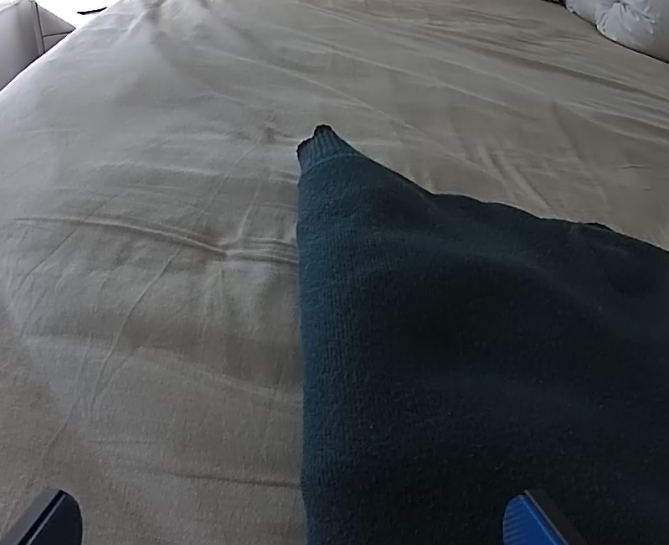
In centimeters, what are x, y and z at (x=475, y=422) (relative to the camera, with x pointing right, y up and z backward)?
(4.9, -5.0, -16.6)

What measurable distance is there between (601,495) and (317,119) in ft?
1.24

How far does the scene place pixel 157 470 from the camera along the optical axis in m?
0.19

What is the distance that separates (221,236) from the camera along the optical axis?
0.30 metres

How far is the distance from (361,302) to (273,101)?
1.082 ft

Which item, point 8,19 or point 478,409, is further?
point 8,19

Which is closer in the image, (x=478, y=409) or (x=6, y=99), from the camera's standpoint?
(x=478, y=409)

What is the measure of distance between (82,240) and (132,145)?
0.407ft

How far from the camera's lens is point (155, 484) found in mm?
184

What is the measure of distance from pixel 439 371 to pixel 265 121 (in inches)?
12.43

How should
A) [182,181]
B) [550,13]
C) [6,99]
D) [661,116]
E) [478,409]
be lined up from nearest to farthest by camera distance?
[478,409] < [182,181] < [6,99] < [661,116] < [550,13]

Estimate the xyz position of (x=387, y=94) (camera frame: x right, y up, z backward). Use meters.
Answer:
(0.057, 0.188, -0.517)

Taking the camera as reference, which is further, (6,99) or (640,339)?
(6,99)

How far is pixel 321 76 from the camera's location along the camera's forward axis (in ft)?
1.77

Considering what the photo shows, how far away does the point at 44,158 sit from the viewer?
360 millimetres

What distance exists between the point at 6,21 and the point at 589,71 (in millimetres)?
1724

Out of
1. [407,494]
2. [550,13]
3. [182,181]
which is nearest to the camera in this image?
[407,494]

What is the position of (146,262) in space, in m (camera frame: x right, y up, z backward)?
(-0.106, 0.007, -0.279)

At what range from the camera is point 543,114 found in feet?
1.79

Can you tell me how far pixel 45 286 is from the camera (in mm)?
256

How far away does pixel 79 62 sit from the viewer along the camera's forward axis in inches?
21.40

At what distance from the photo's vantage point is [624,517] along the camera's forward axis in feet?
0.48
